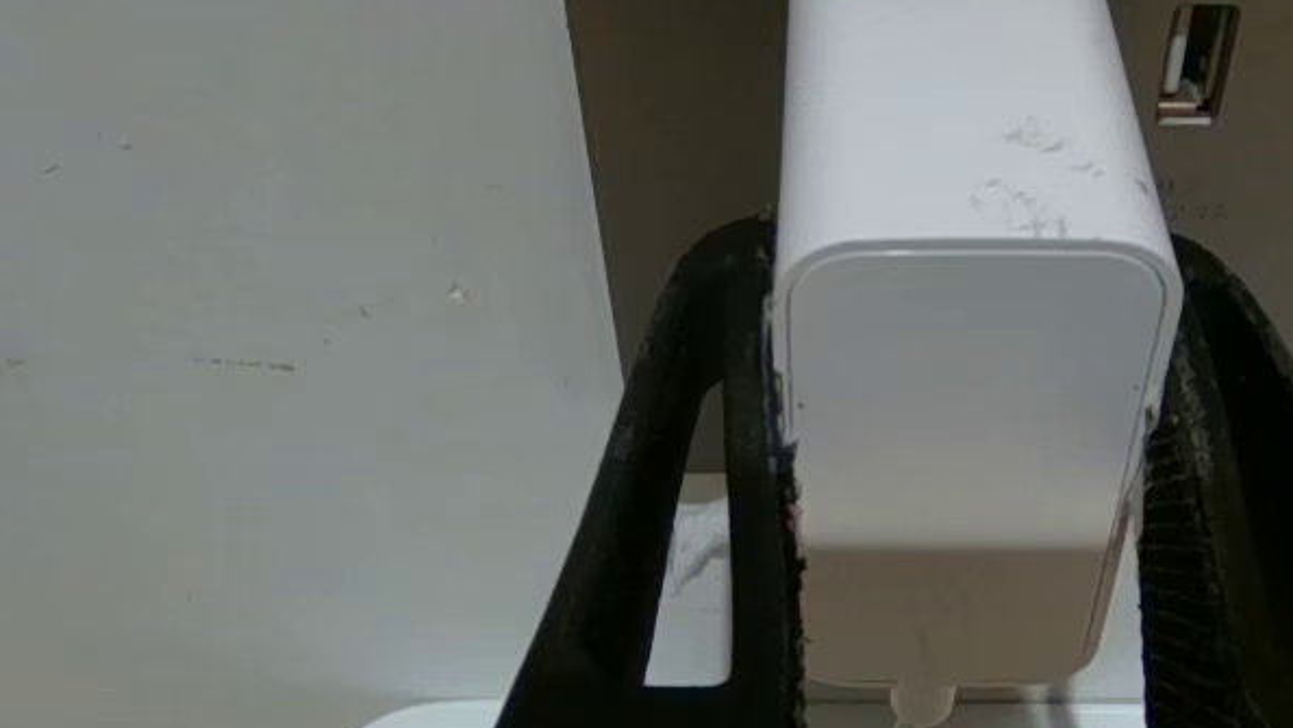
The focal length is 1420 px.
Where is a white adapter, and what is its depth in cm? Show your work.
Location: (976, 292)
Edge pixels: (772, 302), (1181, 302)
Apparent size = 1181 - 772 = 409 px
True size: about 2.9 cm
Distance from the camera = focal length * true size / apparent size = 1420 * 2.9 / 409 = 10.1 cm
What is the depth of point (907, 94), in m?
0.11
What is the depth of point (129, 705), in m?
0.23
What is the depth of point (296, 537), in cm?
19.8
